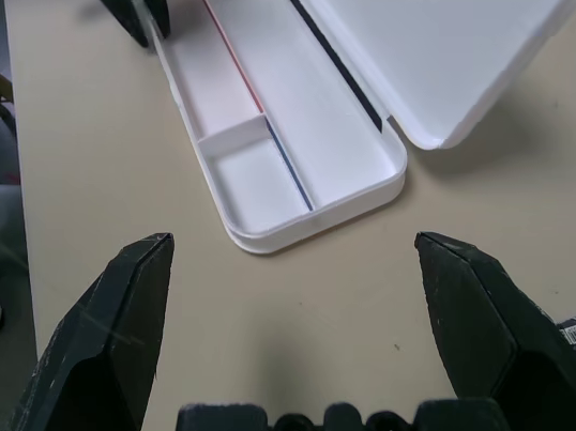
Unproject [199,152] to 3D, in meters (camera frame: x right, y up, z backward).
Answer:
(-0.044, 0.031, -0.208)

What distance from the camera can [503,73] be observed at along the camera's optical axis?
0.149 meters

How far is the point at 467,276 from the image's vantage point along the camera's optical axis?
0.319 ft

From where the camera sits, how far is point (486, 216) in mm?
187

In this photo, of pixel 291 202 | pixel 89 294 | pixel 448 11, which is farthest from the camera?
pixel 291 202

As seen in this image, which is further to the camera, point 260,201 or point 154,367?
point 260,201

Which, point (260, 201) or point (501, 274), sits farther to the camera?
point (260, 201)

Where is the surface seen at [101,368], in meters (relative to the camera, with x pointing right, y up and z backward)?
(-0.034, -0.028, -0.074)

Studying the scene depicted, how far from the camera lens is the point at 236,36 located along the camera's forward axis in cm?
25.0

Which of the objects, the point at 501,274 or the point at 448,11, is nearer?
the point at 501,274

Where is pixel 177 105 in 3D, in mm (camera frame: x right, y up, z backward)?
(-63, 62, -237)

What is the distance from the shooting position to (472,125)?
0.170 meters

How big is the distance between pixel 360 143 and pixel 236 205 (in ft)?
0.217

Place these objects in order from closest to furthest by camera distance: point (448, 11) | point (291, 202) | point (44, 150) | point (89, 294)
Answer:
point (89, 294) → point (448, 11) → point (291, 202) → point (44, 150)

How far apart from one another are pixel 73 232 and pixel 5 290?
1.037 m

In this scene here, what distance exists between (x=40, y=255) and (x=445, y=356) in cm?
18.9

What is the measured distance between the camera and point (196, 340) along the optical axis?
175mm

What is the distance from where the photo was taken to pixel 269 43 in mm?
244

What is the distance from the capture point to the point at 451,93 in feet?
0.558

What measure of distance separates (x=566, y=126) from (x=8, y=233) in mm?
432

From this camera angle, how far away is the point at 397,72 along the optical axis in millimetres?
197

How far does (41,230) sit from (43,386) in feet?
0.544

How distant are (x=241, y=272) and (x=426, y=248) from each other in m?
0.092
